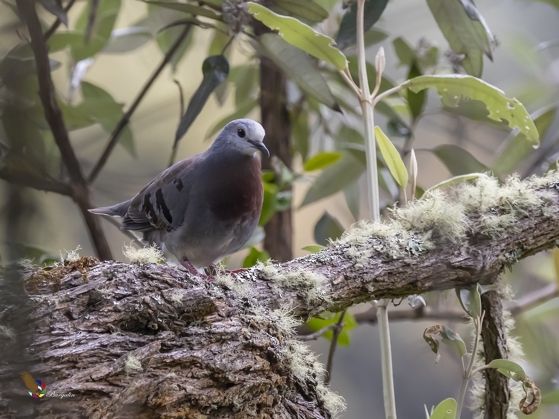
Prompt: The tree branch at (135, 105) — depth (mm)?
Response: 828 mm.

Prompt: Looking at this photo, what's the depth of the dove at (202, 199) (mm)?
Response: Its depth is about 672 mm.

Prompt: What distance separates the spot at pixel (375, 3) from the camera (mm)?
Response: 726 mm.

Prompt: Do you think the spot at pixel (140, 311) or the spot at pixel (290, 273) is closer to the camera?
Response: The spot at pixel (140, 311) is nearer.

